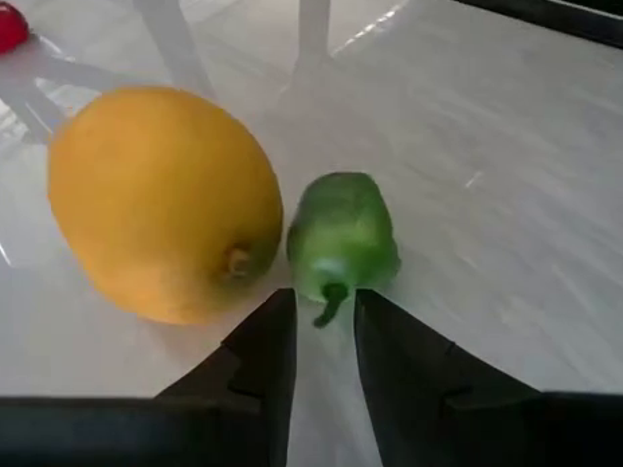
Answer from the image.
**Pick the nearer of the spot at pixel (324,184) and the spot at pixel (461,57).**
The spot at pixel (324,184), by the look of it.

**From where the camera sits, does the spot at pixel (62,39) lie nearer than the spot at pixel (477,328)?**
No.

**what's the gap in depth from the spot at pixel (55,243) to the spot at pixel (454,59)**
Depth difference is 0.027 m.

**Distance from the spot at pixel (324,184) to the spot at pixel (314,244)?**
0.019 m or so.

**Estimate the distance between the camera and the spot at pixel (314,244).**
The depth is 0.107 m.

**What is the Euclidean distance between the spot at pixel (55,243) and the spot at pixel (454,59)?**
Roughly 0.169 m.

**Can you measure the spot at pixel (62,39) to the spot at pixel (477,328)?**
approx 0.264 m

